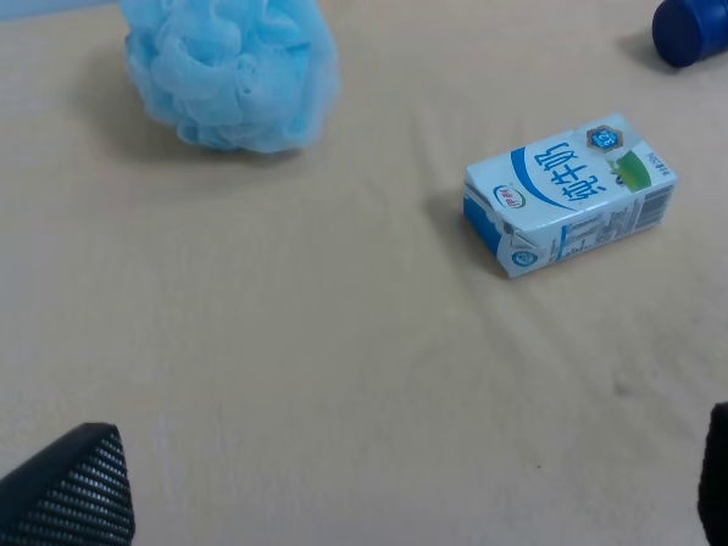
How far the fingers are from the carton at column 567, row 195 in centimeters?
It measures 33.6 cm.
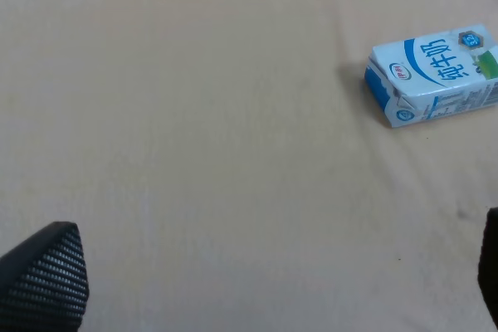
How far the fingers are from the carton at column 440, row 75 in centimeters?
It measures 34.0 cm.
